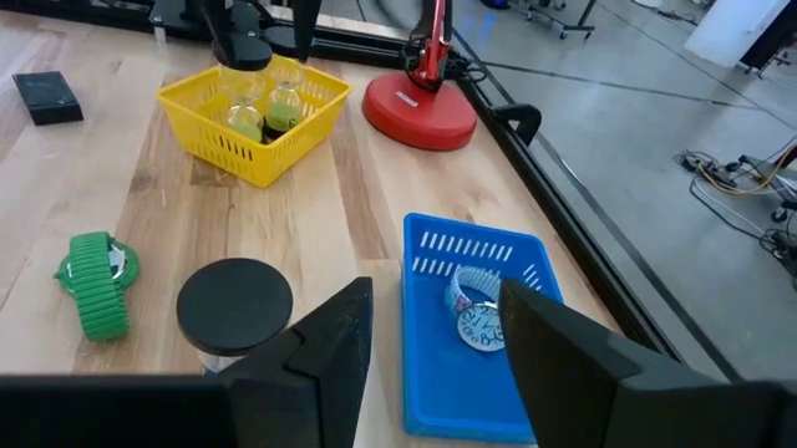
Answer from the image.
### lateral delta fingertips to the green watch at (97,269)
[inches]
7.2 inches to the left

### Is the target, the yellow basket at (189,93), left or right of where the fingers are?
Left

### By how much should the gripper move forward to bring its tips level with the yellow basket at (189,93)? [inches]
11.0 inches

### With 1.7 inches more along my pointing direction, would I still be short of the green watch at (97,269)? Return a boolean.
True

### I'm the arm. In my wrist camera, how far is the yellow basket at (189,93) above or below where I'm pointing? [inches]
1.6 inches up

